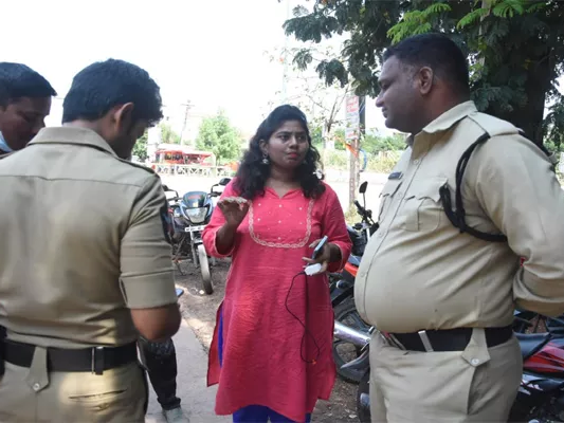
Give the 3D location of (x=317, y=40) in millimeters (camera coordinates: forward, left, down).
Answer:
(5658, -421, -1999)

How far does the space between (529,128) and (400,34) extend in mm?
1403

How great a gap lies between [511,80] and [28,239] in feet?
12.1

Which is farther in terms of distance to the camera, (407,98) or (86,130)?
(407,98)

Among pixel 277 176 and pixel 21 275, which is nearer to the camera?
pixel 21 275

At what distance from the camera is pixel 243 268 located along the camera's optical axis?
2249 millimetres

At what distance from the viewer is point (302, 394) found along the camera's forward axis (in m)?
2.18

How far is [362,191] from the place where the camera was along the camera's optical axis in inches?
146

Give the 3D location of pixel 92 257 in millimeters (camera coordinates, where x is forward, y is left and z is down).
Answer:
(1251, 491, 119)

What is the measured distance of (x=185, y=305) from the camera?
560 centimetres

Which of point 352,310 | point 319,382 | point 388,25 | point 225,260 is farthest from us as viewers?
point 225,260

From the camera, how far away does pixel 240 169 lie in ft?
7.96

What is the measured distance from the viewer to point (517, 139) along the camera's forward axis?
134 cm

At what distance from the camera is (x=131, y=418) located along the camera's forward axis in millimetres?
1392

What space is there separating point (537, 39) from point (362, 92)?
1.95m

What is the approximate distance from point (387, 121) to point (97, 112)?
0.95 metres

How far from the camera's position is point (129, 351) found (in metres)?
1.41

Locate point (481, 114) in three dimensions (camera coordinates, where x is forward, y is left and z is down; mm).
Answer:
(1499, -619, -300)

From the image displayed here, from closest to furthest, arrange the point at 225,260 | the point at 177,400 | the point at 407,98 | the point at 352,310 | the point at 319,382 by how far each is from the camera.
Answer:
1. the point at 407,98
2. the point at 319,382
3. the point at 177,400
4. the point at 352,310
5. the point at 225,260

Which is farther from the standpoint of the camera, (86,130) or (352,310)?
(352,310)

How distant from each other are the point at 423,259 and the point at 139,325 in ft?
2.73

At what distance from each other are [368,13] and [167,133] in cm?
4831

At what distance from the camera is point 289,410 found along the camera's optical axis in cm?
217
